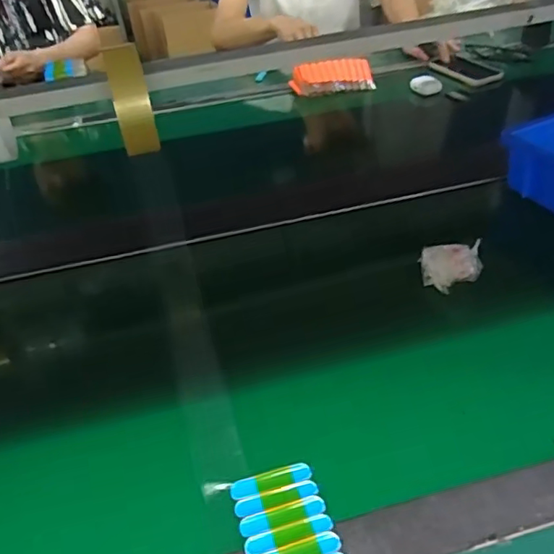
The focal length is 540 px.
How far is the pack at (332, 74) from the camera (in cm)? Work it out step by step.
Edge pixels: (288, 82), (372, 73)
True size ≈ 17.0 cm
Apparent size = √((372 − 288)² + (82 − 73)²) = 84 px
Depth = focal length × true size / apparent size = 540 × 17.0 / 84 = 109.3 cm
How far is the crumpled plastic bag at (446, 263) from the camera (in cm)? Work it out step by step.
Edge pixels: (421, 273), (482, 263)
True size ≈ 6.7 cm
Apparent size = √((482 − 421)² + (273 − 263)²) = 62 px
Depth = focal length × true size / apparent size = 540 × 6.7 / 62 = 58.4 cm
